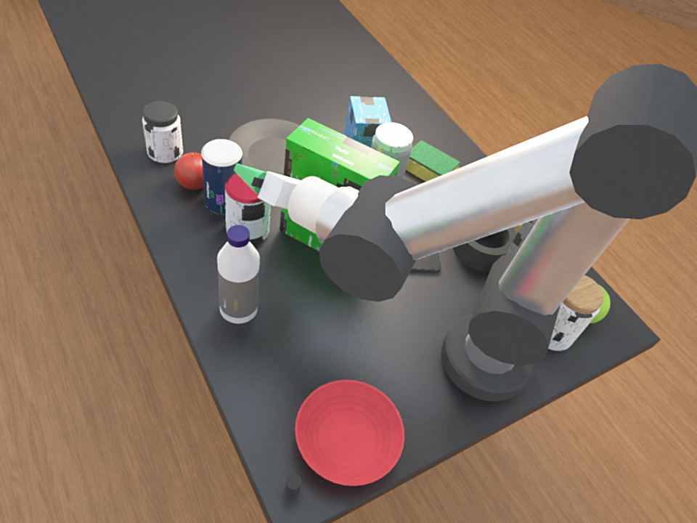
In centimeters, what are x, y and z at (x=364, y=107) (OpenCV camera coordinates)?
(2.9, -28.8, 110.2)

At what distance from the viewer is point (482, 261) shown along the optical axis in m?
1.03

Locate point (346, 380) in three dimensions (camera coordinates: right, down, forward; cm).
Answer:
(-0.3, 17.0, 84.2)

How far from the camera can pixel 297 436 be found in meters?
0.78

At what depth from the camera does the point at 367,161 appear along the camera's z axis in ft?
2.88

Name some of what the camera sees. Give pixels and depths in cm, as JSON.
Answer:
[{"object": "can", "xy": [218, 171], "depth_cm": 96.5}, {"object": "jar", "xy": [162, 131], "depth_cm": 104.6}]

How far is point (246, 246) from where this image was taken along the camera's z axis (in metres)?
0.81

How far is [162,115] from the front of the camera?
1.04m

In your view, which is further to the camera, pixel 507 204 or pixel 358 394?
pixel 358 394

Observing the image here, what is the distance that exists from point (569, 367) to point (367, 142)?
0.53 meters

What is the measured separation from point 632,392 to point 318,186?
4.406 feet

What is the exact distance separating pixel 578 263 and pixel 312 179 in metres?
0.34

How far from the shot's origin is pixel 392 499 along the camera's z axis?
4.604ft

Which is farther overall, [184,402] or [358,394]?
[184,402]

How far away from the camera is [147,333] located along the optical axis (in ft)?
5.21

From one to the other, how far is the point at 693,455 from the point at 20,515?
1.67 metres

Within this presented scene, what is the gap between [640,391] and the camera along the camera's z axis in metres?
1.69

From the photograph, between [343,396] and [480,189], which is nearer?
[480,189]
